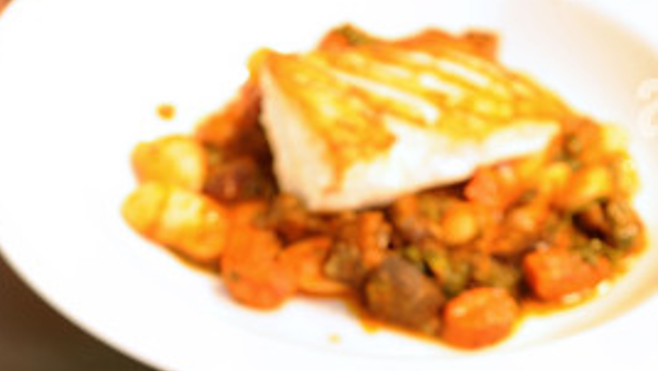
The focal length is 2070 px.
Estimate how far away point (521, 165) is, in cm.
74.6
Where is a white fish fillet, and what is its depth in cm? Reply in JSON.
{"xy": [396, 119], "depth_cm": 71.9}
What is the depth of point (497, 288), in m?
0.691
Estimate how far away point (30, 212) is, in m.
0.670
